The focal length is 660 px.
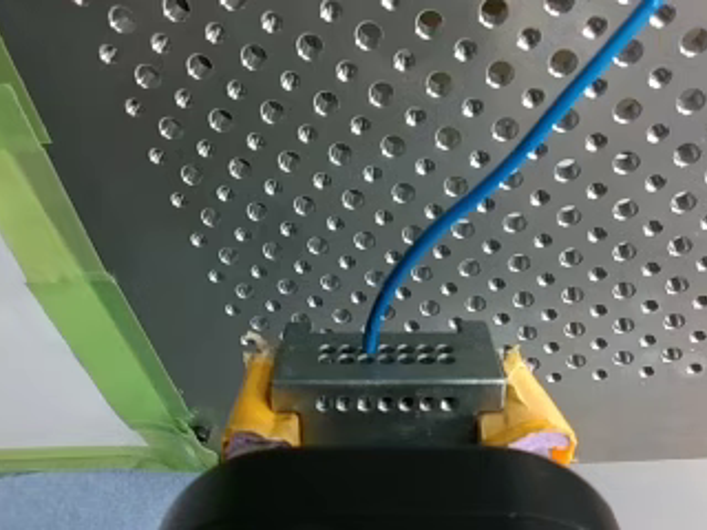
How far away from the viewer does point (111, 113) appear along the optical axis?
25.3 centimetres

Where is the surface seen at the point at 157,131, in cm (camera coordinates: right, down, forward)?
(-7.4, -5.0, 25.5)

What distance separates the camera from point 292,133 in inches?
9.78

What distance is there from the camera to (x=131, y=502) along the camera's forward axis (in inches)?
16.93

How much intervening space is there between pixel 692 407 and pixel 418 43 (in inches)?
8.63

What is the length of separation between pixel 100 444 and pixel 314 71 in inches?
11.21

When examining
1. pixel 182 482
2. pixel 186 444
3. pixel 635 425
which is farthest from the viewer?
pixel 182 482

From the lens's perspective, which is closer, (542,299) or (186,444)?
(542,299)

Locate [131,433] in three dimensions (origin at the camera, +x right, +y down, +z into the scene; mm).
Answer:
(-130, 99, 394)

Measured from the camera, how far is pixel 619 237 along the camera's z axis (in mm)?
258

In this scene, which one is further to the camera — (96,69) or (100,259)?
(100,259)

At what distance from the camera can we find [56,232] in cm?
29.4

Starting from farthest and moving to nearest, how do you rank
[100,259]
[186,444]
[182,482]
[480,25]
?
[182,482], [186,444], [100,259], [480,25]

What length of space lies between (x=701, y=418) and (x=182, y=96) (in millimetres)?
277

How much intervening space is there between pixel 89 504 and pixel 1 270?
0.196m

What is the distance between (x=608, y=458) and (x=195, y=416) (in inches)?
8.79

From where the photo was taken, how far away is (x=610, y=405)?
0.319m

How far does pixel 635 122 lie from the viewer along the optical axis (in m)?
0.228

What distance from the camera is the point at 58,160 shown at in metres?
0.270

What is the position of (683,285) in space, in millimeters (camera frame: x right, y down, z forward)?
(136, 9, 270)

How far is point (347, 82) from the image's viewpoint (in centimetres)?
23.3

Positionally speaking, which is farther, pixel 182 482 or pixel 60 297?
pixel 182 482

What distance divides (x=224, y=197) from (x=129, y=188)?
1.52 inches
